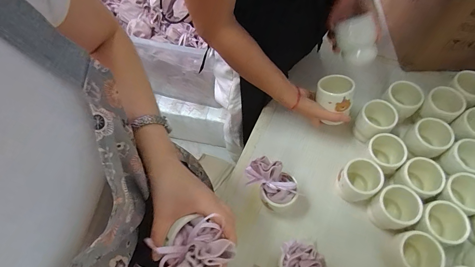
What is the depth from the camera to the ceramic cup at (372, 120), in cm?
63.0
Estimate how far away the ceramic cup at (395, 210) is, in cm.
54.3
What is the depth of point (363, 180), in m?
0.54
